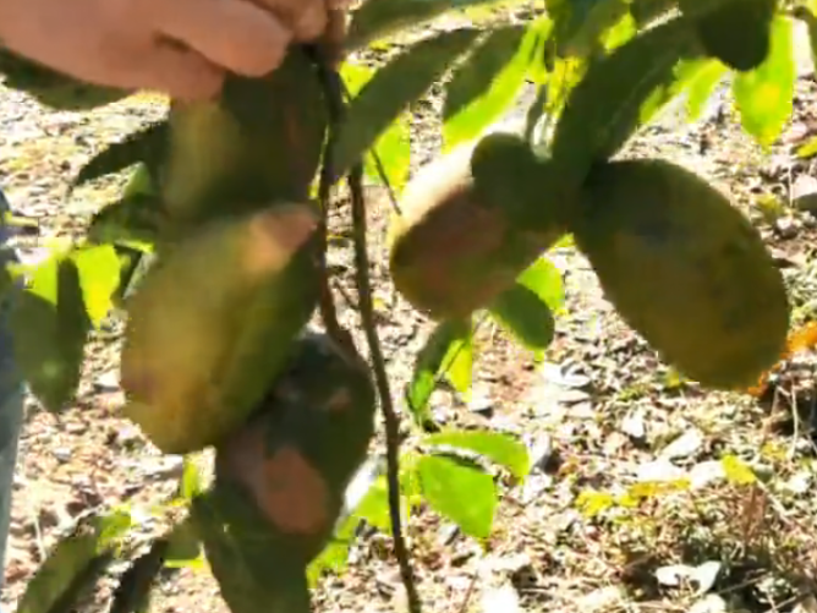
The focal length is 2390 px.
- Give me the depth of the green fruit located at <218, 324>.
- about 0.775 m
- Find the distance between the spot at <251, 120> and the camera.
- about 0.778 m
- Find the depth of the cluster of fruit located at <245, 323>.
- about 0.778 m
